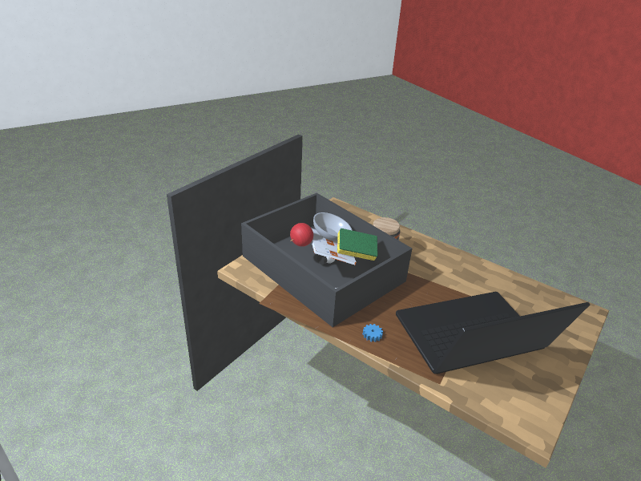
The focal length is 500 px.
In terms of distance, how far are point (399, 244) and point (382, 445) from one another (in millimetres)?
787

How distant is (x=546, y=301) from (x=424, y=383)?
1.686 ft

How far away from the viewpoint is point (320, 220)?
153.0cm

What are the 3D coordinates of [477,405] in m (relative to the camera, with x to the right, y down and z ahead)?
(0.352, 0.370, 1.126)

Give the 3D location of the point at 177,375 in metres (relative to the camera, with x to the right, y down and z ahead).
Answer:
(-0.563, 0.532, 1.976)

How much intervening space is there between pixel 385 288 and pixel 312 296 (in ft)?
0.728

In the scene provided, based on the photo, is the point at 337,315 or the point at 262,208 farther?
the point at 262,208

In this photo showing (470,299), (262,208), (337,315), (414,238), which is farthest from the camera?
(262,208)

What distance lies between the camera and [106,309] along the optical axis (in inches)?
88.94

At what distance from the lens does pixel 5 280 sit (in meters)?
2.385

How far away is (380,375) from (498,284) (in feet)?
2.419

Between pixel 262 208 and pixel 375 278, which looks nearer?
pixel 375 278

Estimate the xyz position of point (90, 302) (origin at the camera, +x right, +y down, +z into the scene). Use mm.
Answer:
(-1053, 284, 2292)

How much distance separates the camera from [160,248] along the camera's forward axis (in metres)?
2.664

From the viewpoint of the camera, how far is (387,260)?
1.355 metres

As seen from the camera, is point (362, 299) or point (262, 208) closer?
point (362, 299)

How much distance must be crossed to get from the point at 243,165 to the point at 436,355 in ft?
2.813

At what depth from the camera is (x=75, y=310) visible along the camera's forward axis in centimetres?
224.5

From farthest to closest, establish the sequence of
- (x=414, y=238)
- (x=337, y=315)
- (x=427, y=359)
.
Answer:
1. (x=414, y=238)
2. (x=337, y=315)
3. (x=427, y=359)

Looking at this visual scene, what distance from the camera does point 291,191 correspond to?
192.3 cm

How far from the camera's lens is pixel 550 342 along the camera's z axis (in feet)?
4.128

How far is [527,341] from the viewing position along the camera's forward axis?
119.6 cm

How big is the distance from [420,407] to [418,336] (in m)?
0.755
